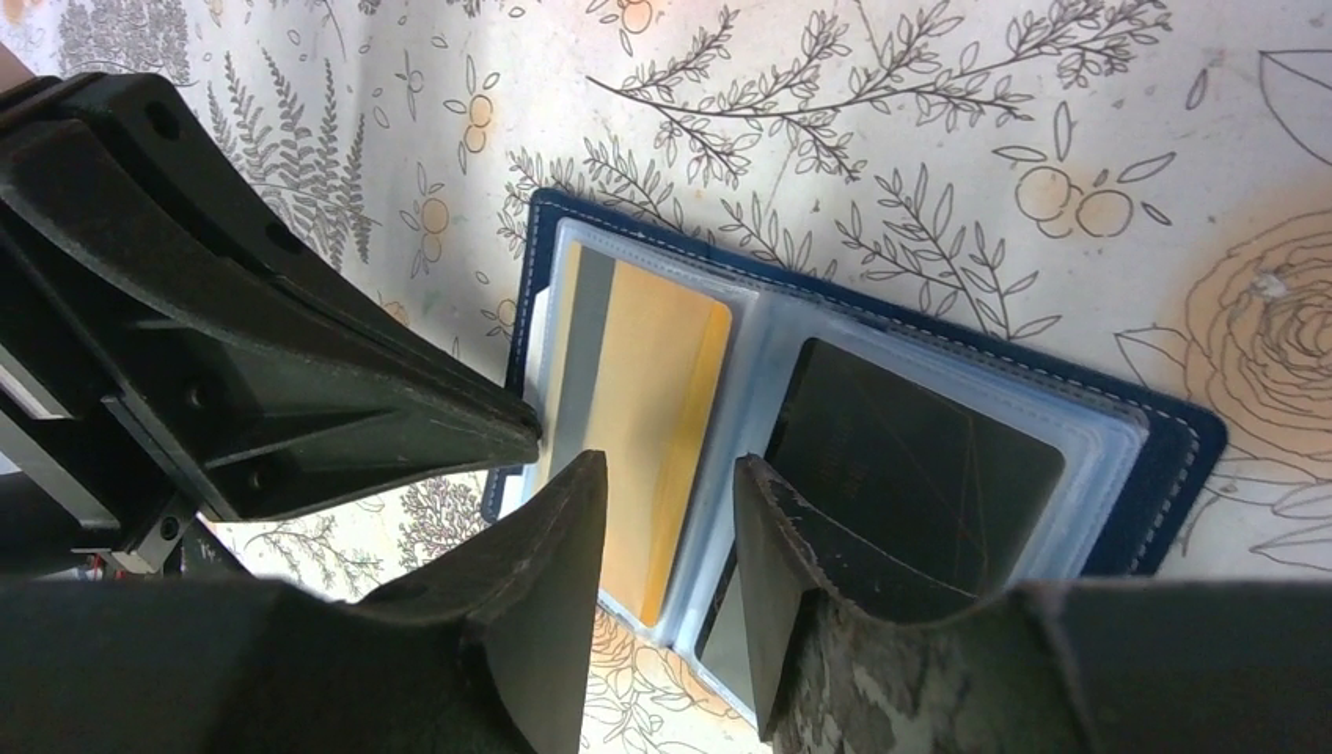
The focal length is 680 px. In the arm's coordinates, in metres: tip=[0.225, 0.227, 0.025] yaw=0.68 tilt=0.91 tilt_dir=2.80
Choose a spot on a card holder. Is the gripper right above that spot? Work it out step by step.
Card holder: pixel (696, 360)
Where the gripper would land: (692, 459)
Offset right in the image ≈ 0.002 m
Offset up in the image ≈ 0.023 m
Image right, in the arm's axes = (cos(yaw), sin(yaw)) = (cos(0.68), sin(0.68)) = (0.778, 0.629)
Image up, in the arm's axes = (-sin(yaw), cos(yaw)) = (-0.629, 0.778)
Move = offset right · image right + offset up · image up = 0.002 · (0.778, 0.629) + 0.023 · (-0.629, 0.778) = (-0.013, 0.019) m
New position = tip + move = (0.225, 0.227) + (-0.013, 0.019) = (0.212, 0.246) m
Length of the move = √((-0.013)² + 0.019²) = 0.023 m
Lined up (within 0.02 m)? 0.023 ≥ 0.02, so no
